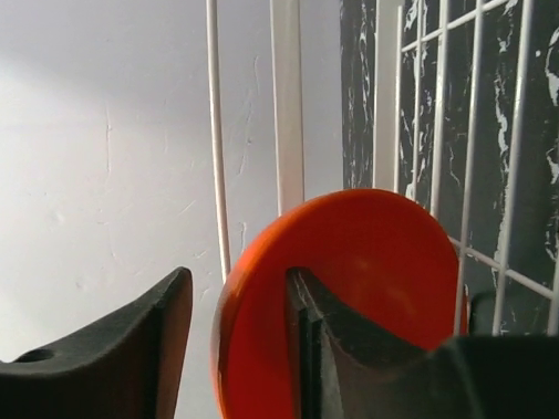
Q: Which one is closer up, the surface at column 476, row 140 or the surface at column 242, row 115?
A: surface at column 476, row 140
Q: Give the depth of the surface at column 433, row 250 relative to the camera. (Unit: millimeters)
A: 173
Q: The surface at column 415, row 147 or the surface at column 445, row 118, farther from camera?
A: surface at column 415, row 147
Q: Looking at this photo, is the surface at column 154, row 359 or the surface at column 66, row 187 farther from where the picture was taken?
A: surface at column 66, row 187
Q: What's the distance between the surface at column 242, row 115 and the surface at column 66, row 187? (Unit: millimeters)
A: 275
